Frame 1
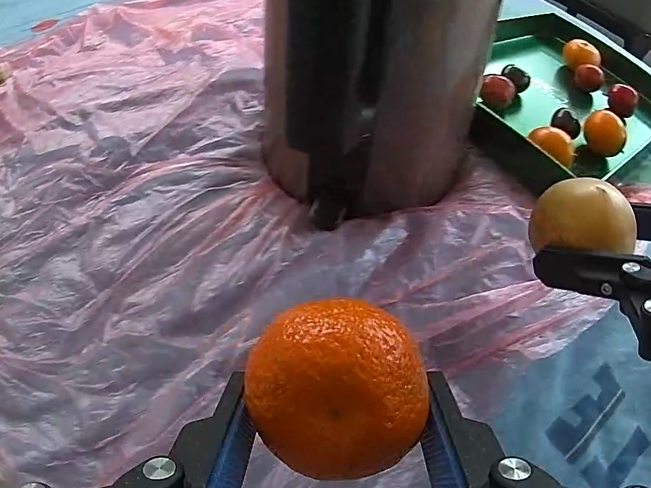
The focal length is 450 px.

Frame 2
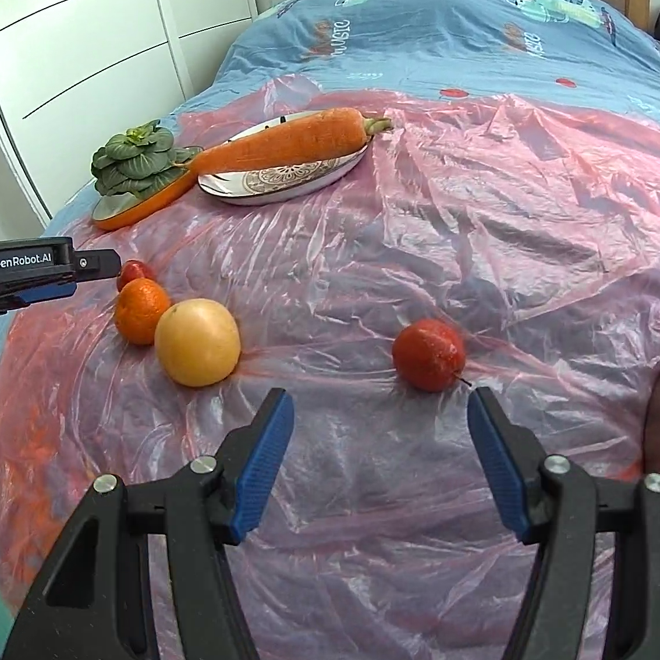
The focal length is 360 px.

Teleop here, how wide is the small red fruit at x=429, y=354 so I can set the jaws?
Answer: About 0.033 m.
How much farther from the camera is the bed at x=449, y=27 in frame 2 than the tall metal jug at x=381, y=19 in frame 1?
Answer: 0.538 m.
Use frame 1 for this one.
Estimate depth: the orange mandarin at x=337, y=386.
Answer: About 0.091 m.
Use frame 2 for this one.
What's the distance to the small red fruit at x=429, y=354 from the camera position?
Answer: About 0.150 m.
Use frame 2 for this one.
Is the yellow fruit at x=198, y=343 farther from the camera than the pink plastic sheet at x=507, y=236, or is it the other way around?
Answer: The pink plastic sheet.
